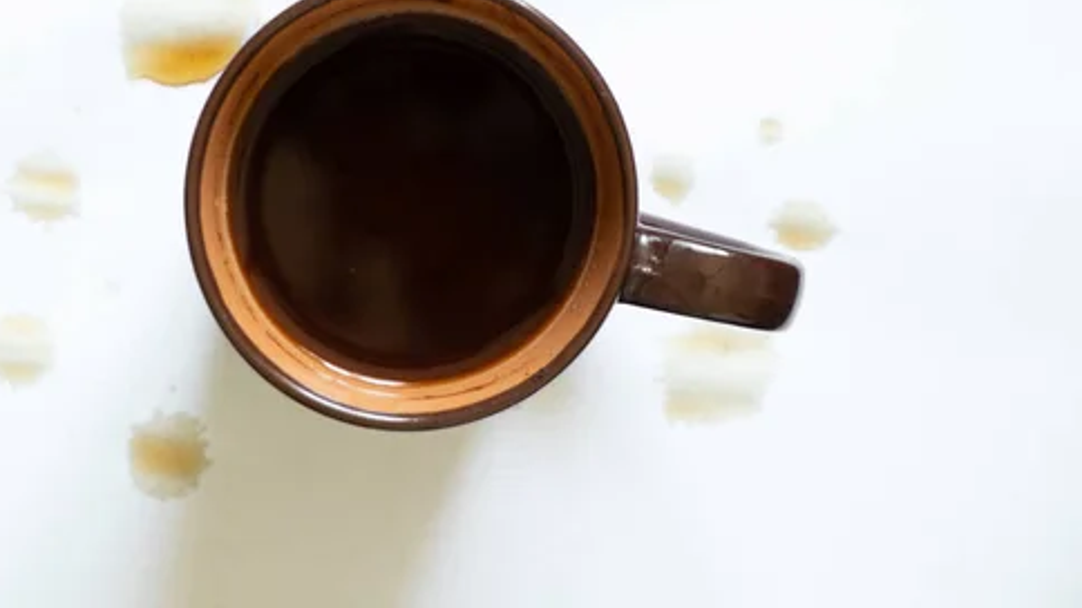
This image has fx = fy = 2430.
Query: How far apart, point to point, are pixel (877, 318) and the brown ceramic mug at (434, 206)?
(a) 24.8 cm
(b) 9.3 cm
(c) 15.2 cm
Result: b
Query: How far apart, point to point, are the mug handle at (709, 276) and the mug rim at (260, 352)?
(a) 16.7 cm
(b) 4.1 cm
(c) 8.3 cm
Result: c
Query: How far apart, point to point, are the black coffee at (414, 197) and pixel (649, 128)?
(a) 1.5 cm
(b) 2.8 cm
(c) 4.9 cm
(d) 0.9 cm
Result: c
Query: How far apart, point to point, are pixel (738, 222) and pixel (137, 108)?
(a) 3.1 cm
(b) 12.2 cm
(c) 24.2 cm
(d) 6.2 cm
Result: b
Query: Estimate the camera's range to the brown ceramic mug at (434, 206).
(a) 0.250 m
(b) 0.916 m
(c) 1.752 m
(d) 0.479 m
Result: d
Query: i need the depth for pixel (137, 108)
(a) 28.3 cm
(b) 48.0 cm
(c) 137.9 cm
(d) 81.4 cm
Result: b
